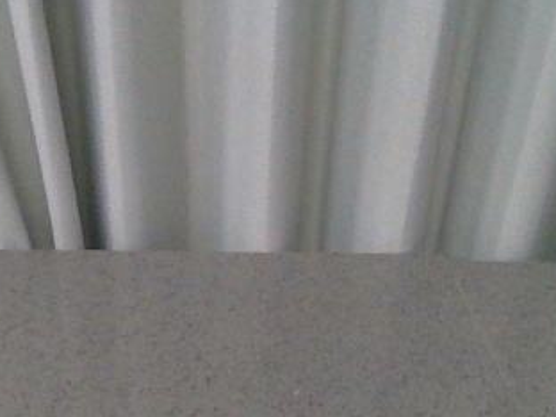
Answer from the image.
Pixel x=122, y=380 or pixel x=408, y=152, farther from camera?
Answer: Pixel x=408, y=152 is the more distant one.
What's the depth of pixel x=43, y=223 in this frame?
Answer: Somewhere near 70.2 cm.
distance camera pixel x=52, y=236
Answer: It's roughly 70.4 cm from the lens.
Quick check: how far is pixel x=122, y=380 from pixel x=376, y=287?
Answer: ~25.2 cm
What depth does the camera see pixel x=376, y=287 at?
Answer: Estimated at 65.2 cm.
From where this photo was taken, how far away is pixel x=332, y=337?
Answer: The depth is 57.9 cm.
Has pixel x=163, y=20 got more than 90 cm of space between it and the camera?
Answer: No
